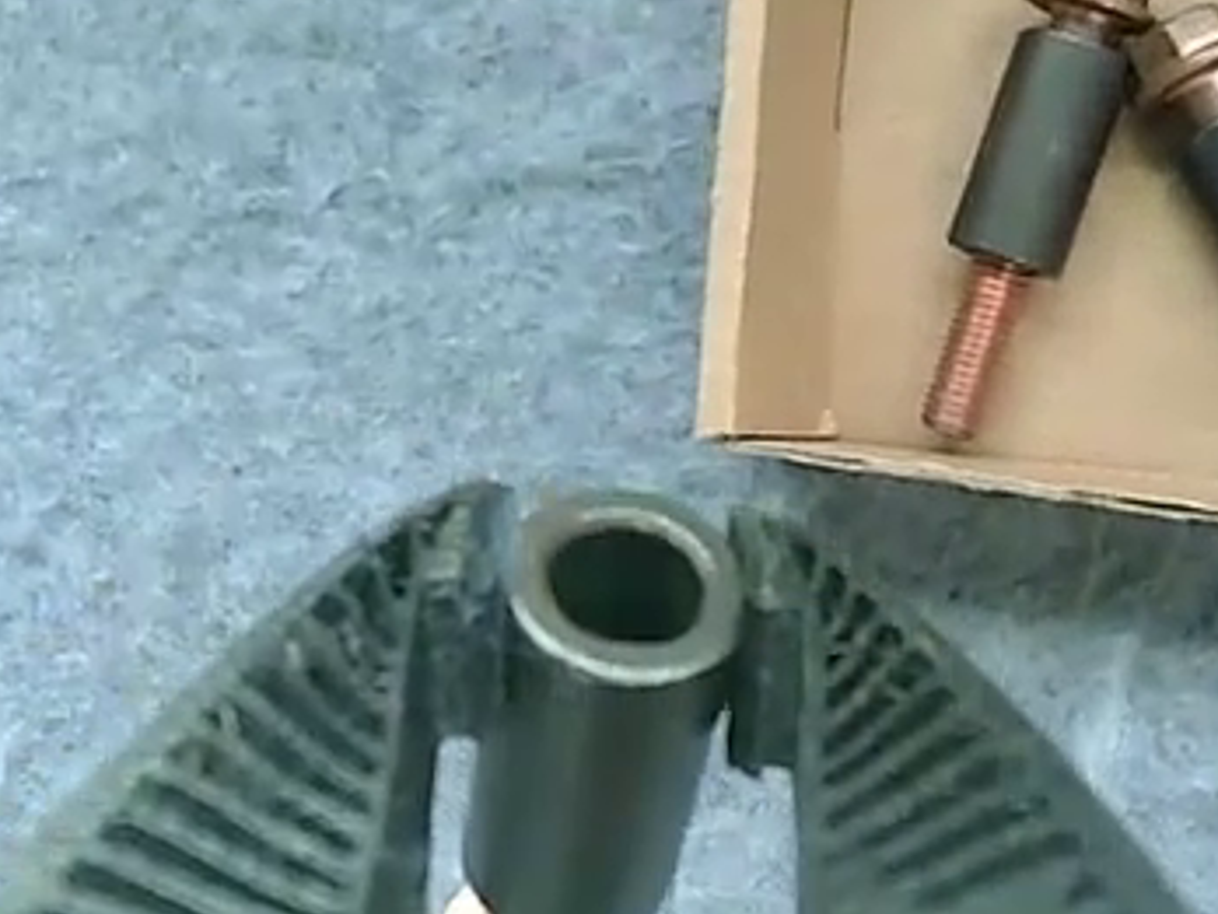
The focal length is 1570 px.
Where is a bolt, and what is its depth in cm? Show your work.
Position in the image: (1062, 89)
Edge pixels: (971, 175), (1084, 211)
Apparent size = √((1084 - 971)² + (211 - 175)²) = 119 px
Real size ≈ 1.7 cm
Distance = focal length · real size / apparent size = 1570 · 1.7 / 119 = 22.4 cm
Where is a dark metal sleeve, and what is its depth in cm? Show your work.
Position in the image: (624, 597)
Edge pixels: (501, 706), (708, 743)
Apparent size = √((708 - 501)² + (743 - 706)²) = 210 px
Real size ≈ 1.5 cm
Distance = focal length · real size / apparent size = 1570 · 1.5 / 210 = 11.2 cm
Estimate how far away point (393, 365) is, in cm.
27.0
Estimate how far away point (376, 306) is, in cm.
27.3
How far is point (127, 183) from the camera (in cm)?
29.3
